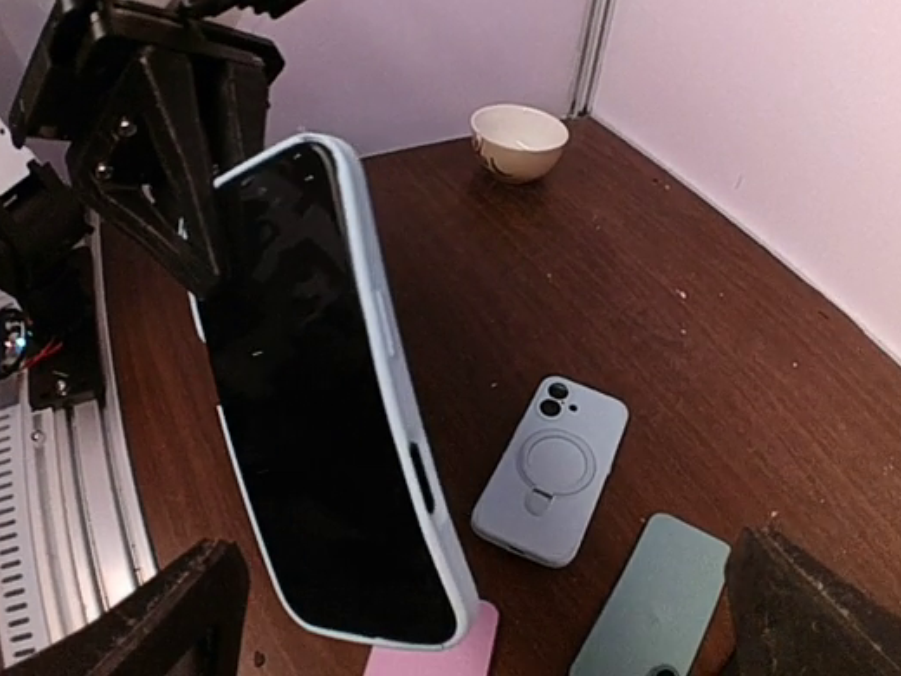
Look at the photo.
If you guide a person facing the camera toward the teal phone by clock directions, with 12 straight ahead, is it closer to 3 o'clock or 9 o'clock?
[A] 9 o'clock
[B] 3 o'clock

A

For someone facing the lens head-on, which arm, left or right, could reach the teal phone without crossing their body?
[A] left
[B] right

A

